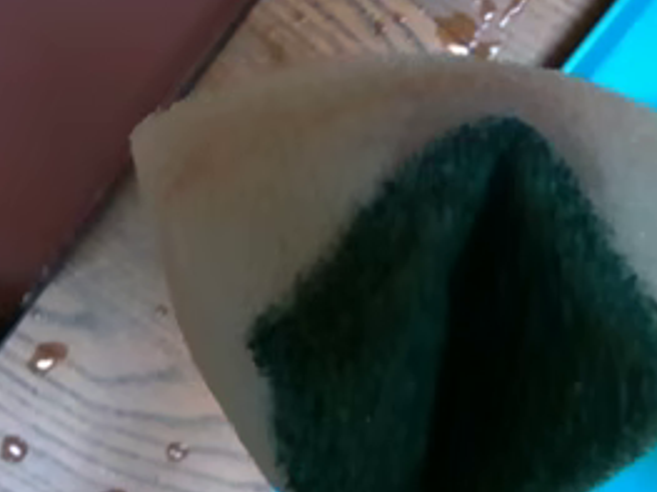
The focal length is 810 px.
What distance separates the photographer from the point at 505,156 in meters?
0.060

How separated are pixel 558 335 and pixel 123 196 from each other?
10.21 inches

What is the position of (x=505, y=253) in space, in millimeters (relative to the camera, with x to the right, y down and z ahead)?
(13, 1, 61)

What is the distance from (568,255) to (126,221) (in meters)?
0.262

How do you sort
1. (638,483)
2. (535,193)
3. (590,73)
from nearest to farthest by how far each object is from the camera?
(535,193)
(590,73)
(638,483)

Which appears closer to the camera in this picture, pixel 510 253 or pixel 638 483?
pixel 510 253

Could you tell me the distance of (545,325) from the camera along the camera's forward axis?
0.198 ft

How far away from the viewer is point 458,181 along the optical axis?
2.34 inches

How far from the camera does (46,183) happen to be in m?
0.299

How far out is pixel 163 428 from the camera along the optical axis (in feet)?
1.061

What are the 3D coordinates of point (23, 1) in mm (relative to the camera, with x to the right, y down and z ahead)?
(-105, -85, 284)

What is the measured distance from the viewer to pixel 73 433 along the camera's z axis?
1.063 feet

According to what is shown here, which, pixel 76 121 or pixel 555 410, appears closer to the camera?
pixel 555 410

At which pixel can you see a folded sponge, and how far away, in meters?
(470, 330), 0.063 meters

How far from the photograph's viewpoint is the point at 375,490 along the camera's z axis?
2.47 inches

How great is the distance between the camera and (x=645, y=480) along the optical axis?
32.4 cm

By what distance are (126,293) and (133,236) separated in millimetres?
22
